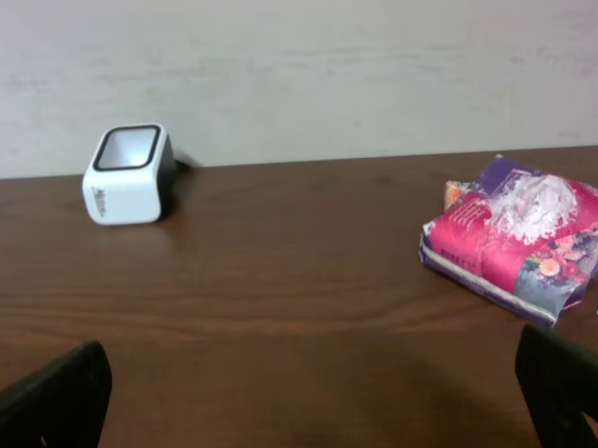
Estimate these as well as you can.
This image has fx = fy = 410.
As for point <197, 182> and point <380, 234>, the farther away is point <197, 182>.
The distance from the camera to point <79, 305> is 369 mm.
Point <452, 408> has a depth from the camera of 258 mm.
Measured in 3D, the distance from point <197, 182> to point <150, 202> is 114 mm.
